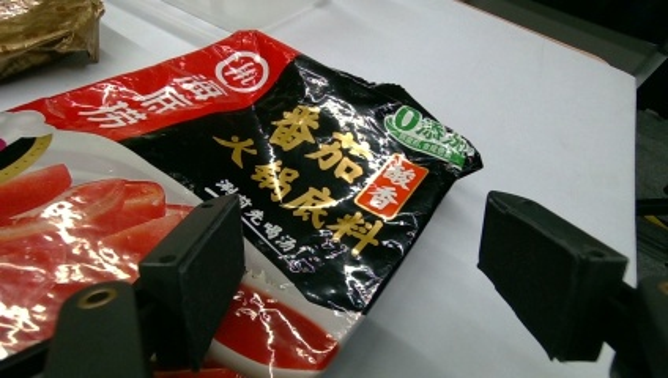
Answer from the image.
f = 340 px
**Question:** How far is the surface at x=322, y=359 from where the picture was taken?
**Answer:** 0.092 m.

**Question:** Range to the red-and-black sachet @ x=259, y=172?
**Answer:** 0.132 m.

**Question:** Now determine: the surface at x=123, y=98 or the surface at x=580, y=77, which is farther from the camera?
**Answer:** The surface at x=580, y=77.

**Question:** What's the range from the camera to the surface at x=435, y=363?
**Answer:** 0.121 m.

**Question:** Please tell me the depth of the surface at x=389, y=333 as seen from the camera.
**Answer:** 0.126 m.

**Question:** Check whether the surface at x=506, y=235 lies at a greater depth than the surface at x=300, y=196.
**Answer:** No.

